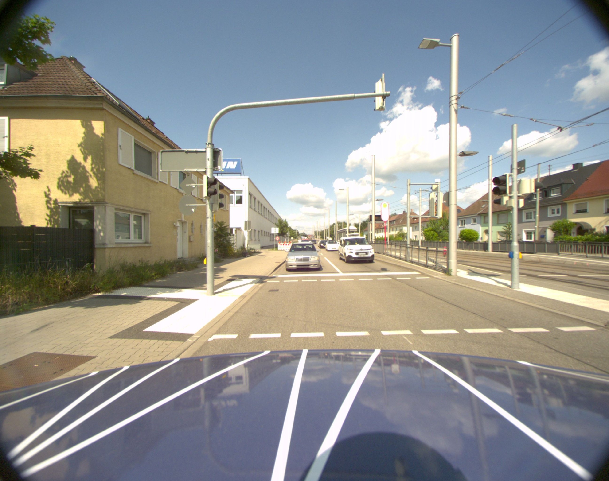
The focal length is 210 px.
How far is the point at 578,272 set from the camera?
31.2 feet

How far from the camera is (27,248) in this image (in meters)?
5.47

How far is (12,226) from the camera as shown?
279 inches

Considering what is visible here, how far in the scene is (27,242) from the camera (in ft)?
17.9

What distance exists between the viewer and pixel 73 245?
6536 millimetres

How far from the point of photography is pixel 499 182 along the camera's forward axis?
5.79 m

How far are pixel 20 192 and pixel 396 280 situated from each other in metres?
13.3

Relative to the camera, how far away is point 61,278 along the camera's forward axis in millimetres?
5157

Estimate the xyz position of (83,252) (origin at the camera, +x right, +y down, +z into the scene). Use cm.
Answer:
(-724, 32, 697)

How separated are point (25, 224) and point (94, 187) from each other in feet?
8.50

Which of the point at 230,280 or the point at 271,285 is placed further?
the point at 230,280

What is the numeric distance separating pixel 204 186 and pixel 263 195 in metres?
36.1

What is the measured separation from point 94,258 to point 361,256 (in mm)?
12711

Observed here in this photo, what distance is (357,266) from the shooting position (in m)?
12.6

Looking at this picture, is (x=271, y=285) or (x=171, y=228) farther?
(x=171, y=228)

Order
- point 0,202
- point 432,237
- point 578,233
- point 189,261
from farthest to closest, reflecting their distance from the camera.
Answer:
point 432,237
point 578,233
point 189,261
point 0,202

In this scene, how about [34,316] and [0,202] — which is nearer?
[34,316]

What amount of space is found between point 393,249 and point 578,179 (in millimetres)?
33695

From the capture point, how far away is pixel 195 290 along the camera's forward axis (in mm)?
6914

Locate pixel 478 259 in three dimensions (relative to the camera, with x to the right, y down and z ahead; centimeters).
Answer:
(1273, 121, 1579)

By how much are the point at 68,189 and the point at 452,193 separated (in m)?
13.2

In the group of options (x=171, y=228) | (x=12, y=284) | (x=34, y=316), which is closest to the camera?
(x=34, y=316)

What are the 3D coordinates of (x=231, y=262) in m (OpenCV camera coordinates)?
(-5.08, 1.35, 14.54)
